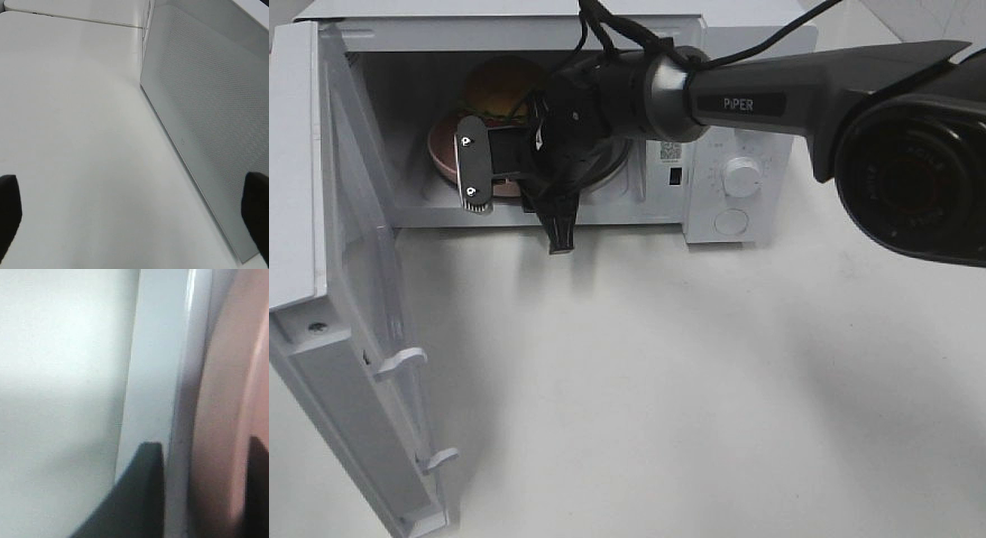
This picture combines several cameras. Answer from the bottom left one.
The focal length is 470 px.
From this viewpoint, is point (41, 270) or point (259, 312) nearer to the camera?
point (259, 312)

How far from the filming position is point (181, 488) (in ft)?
0.398

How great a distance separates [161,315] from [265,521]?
6.3cm

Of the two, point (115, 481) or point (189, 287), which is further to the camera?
point (189, 287)

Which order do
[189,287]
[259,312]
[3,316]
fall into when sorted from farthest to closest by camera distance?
[3,316] > [189,287] > [259,312]

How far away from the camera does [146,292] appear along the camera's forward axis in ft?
0.448

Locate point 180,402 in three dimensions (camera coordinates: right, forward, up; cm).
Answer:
(1.2, 11.9, 0.0)

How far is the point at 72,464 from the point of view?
157 mm

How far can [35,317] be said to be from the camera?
0.143 m

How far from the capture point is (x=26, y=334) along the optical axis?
14.3 cm

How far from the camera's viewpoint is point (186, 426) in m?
0.121

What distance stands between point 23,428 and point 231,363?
76 millimetres

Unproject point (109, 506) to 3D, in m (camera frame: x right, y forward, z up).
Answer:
(-0.004, 0.087, -0.018)

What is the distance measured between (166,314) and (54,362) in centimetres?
4.2

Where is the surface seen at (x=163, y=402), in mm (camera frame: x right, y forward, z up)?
(8, 124, 0)

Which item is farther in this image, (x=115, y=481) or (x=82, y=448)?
(x=82, y=448)

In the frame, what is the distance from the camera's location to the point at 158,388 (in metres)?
0.128

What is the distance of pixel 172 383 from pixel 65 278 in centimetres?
5.2

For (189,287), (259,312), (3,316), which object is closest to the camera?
(259,312)

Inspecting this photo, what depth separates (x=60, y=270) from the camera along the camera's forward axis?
14.5 centimetres

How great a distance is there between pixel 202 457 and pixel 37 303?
72mm

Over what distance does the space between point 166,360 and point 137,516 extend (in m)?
0.050

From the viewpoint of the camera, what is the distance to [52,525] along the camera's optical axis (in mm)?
157
